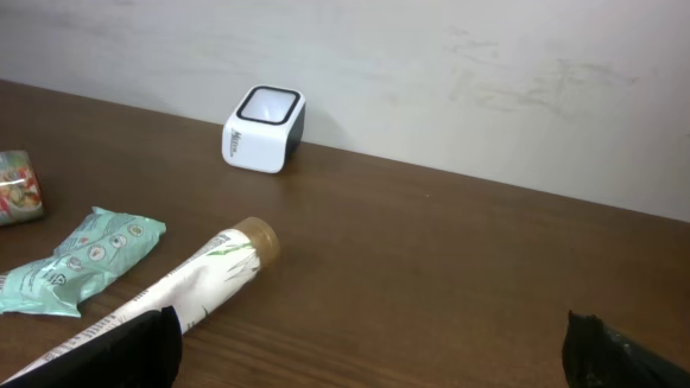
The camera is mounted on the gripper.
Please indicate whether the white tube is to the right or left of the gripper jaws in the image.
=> Left.
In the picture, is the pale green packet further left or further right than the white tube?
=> Left.
